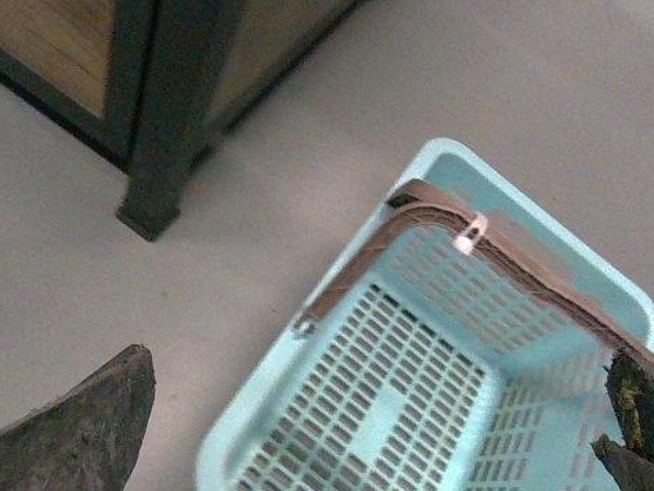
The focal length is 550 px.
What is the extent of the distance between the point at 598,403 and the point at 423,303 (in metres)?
0.214

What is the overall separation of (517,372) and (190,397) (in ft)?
1.194

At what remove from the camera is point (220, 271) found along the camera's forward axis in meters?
0.594

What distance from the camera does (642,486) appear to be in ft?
0.288

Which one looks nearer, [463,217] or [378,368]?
[463,217]

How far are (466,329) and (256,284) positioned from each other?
0.816ft

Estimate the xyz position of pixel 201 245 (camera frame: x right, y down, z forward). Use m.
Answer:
(-0.137, 0.000, 0.602)

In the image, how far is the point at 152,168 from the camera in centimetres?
50.6

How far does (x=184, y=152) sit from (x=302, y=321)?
217mm

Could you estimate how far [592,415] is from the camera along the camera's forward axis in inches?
19.23

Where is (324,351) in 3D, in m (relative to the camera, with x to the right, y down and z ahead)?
(-0.003, 0.112, 0.582)

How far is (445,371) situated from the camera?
62.8cm

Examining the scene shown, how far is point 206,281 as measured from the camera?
58.5 centimetres

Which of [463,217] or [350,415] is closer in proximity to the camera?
[463,217]

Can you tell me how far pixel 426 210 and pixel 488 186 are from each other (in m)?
0.225

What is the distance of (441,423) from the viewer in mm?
597

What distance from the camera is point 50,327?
0.516 metres

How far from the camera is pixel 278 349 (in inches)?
14.26

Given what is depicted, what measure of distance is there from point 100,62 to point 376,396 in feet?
1.354

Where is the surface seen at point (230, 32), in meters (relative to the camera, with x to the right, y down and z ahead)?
(-0.070, -0.154, 0.398)

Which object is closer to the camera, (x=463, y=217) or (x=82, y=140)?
(x=463, y=217)
